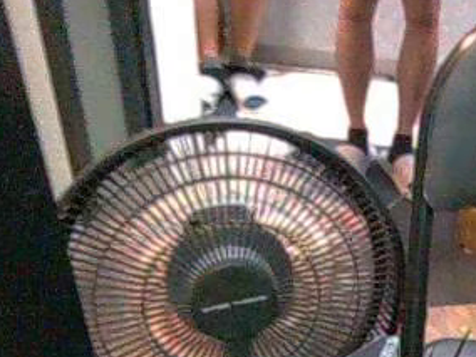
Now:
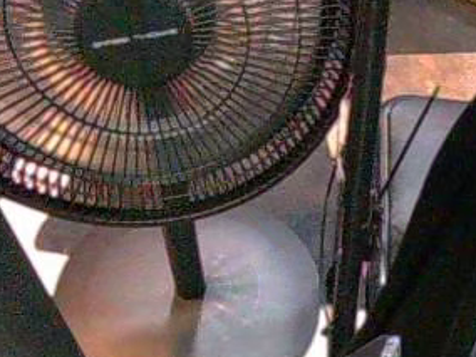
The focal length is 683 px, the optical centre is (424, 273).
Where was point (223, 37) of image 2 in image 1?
[299, 300]
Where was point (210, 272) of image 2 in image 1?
out of view
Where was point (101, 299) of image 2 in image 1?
out of view
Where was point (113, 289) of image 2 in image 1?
out of view
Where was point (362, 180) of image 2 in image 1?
out of view
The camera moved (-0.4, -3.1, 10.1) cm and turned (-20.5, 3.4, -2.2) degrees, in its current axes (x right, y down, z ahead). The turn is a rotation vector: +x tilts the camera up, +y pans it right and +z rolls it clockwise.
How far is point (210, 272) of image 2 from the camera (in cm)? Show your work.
Match in image 1: out of view, so can't triangulate
Depth ≈ 84.3 cm
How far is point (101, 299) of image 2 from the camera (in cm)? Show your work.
Match in image 1: out of view, so can't triangulate
Depth ≈ 79.8 cm
